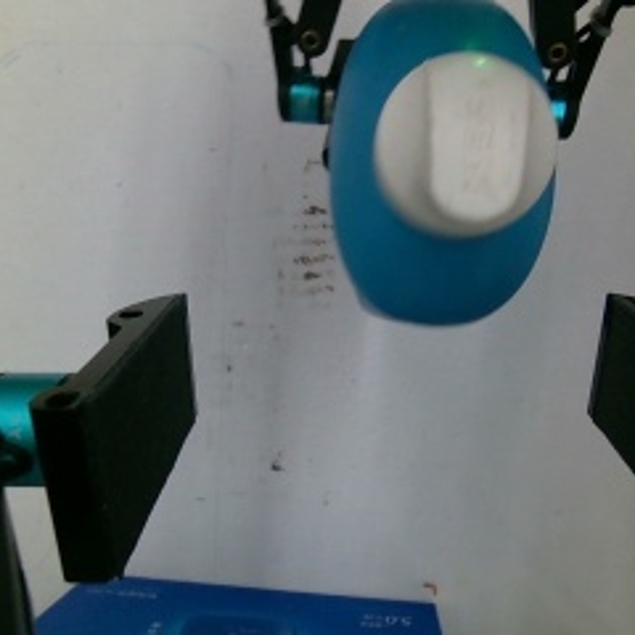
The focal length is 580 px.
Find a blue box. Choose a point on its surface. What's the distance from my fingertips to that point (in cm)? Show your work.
Where the fingertips would meet: at (393, 355), depth ≈ 11.4 cm
Blue box: at (128, 607), depth ≈ 36.5 cm
Ahead = object depth − fingertip depth = 36.5 − 11.4 = 25.1 cm
Right of the fingertips ≈ -14.8 cm
Down from the fingertips ≈ 17.8 cm
Total distance = √(ahead² + right² + down²) = √(25.1² + (-14.8)² + 17.8²) = 34.1 cm
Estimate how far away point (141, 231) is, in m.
0.406
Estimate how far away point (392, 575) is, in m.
0.398
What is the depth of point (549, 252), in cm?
39.7
